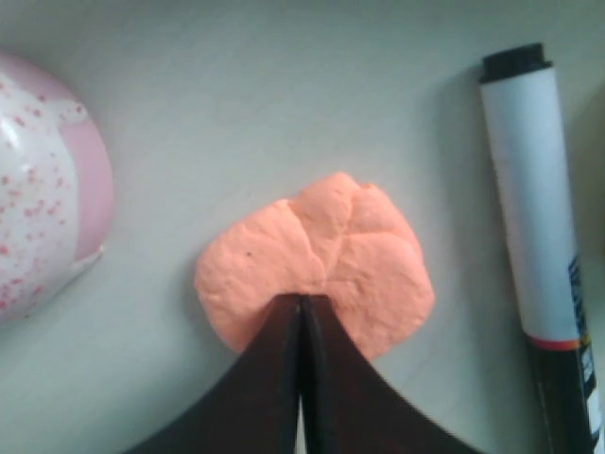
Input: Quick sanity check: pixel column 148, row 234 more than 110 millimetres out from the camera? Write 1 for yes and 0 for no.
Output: 1
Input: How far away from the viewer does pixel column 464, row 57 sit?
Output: 120 millimetres.
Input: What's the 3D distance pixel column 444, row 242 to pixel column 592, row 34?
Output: 64 millimetres.
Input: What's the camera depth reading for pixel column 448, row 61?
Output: 120 millimetres.
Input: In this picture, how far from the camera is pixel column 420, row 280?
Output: 126 millimetres.
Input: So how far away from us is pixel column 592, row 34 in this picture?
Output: 118 millimetres.
